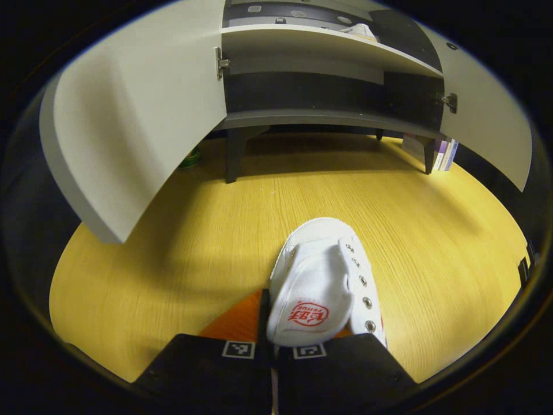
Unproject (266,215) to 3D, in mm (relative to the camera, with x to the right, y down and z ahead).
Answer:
(-13, 13, 251)

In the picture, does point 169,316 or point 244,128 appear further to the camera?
point 244,128

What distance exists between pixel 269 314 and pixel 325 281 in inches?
1.79

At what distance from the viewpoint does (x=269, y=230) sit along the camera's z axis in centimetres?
23.1

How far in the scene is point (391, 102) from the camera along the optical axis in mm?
391

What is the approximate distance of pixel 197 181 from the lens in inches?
12.89

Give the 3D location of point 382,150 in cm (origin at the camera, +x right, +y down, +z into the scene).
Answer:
(29.6, -17.9, 42.9)

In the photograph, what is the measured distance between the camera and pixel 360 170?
0.343m

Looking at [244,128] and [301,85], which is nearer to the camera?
[244,128]

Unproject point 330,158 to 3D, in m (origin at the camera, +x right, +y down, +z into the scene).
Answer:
(0.121, -0.124, 0.383)

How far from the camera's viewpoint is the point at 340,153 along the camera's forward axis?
40.6cm

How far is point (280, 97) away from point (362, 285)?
1.657 feet

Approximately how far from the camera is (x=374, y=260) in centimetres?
18.5

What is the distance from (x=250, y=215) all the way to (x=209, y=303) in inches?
5.60

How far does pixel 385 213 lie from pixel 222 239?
0.237 m

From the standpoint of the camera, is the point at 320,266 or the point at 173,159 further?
the point at 320,266

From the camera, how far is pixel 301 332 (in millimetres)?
80

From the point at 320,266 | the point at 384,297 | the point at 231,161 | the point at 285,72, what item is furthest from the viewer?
the point at 285,72

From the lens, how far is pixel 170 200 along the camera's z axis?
11.20 inches

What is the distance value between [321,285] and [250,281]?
0.090 metres

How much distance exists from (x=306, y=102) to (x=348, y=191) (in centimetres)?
25.8

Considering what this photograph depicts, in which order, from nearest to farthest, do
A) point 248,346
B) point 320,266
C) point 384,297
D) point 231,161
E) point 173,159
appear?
1. point 248,346
2. point 173,159
3. point 320,266
4. point 384,297
5. point 231,161

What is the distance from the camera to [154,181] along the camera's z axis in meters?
0.080
